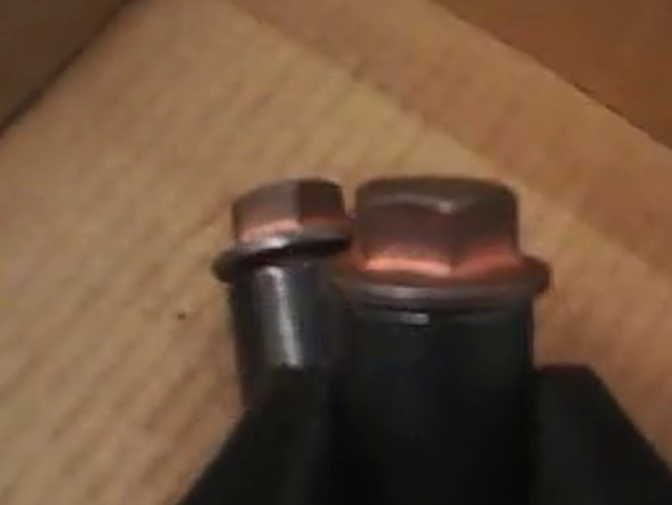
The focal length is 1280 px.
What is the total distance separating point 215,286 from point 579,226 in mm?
51

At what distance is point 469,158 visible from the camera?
0.594 ft

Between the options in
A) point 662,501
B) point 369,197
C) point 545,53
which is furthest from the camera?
point 545,53

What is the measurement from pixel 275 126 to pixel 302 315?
42 millimetres

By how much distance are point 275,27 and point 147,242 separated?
0.122 feet

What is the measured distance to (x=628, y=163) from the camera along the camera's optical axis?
0.594 ft

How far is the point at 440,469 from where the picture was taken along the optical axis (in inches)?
4.28

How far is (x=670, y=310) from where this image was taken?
0.174m

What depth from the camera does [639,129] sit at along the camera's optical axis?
18.2cm

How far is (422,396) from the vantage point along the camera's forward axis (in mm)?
108

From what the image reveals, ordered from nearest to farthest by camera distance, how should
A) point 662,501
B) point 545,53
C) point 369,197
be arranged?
point 662,501
point 369,197
point 545,53

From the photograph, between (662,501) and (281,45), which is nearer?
(662,501)

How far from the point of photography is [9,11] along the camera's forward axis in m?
0.169

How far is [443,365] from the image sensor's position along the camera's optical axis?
0.107 m

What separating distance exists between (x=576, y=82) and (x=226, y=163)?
0.170 ft

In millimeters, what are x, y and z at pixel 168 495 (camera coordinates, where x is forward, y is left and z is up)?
(166, 21, -30)

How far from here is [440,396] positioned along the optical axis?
0.354 feet

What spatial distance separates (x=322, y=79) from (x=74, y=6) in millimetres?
36

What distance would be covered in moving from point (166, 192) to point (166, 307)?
1.6 cm

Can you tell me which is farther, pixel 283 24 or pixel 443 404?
pixel 283 24

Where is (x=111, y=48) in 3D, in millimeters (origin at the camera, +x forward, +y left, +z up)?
(186, 32, 30)

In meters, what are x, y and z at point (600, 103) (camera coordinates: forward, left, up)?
(0.184, -0.038, 0.022)

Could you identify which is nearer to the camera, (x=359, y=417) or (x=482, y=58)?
(x=359, y=417)
